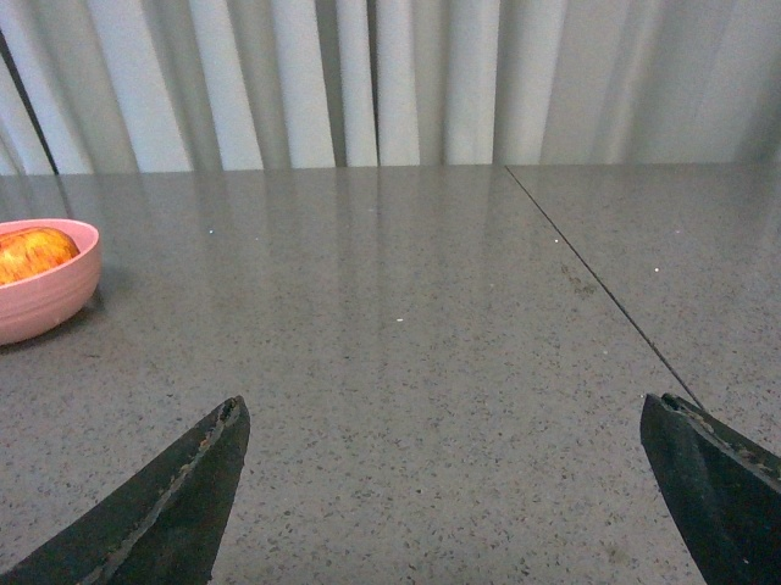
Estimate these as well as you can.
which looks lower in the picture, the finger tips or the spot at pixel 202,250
the finger tips
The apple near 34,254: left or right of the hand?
left
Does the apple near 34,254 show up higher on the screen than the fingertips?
yes
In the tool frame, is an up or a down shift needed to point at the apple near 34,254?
down
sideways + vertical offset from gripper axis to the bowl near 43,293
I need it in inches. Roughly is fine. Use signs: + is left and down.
(9, 3)
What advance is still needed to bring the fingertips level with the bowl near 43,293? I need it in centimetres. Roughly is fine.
20
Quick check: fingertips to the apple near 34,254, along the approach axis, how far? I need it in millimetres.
237
